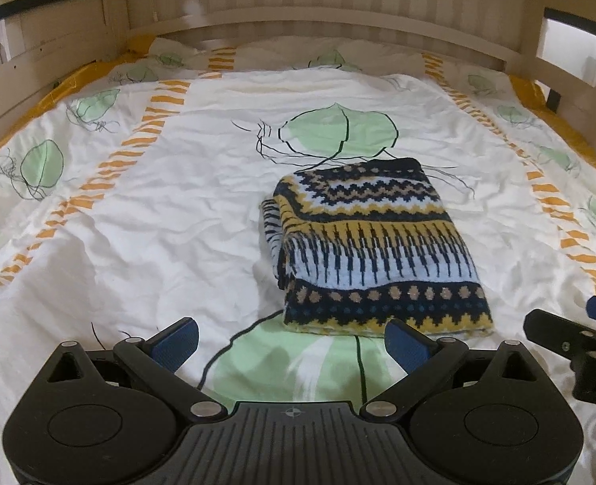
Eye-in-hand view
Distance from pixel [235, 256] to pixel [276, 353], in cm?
12.3 cm
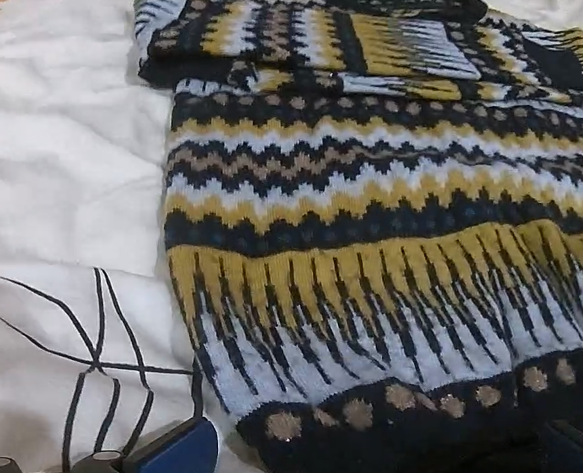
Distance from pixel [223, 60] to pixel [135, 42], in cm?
9.3 cm
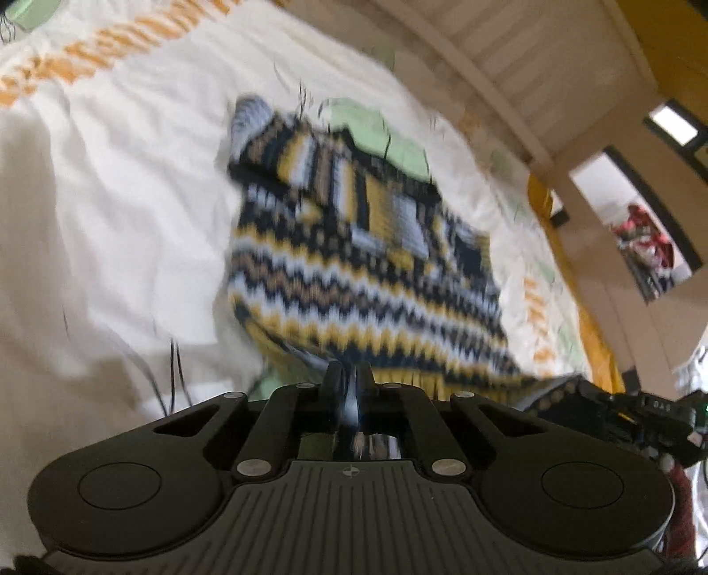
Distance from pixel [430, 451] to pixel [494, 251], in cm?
59.5 cm
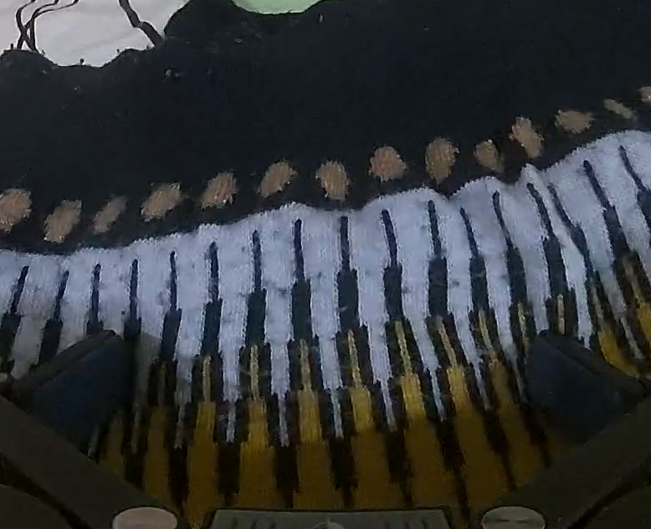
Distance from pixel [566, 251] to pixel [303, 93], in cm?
8.3 cm
